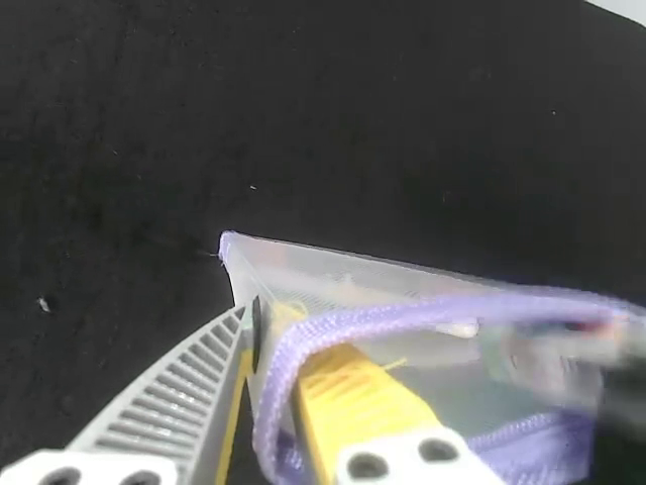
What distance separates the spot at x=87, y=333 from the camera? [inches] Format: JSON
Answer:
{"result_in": 10}
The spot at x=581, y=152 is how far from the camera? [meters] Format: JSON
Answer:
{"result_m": 0.34}
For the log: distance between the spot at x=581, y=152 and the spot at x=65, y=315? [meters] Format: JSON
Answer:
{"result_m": 0.37}
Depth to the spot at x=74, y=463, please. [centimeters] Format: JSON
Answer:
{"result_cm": 7}
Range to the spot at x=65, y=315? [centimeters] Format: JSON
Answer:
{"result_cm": 26}
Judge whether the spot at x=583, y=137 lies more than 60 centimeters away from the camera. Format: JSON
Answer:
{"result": false}
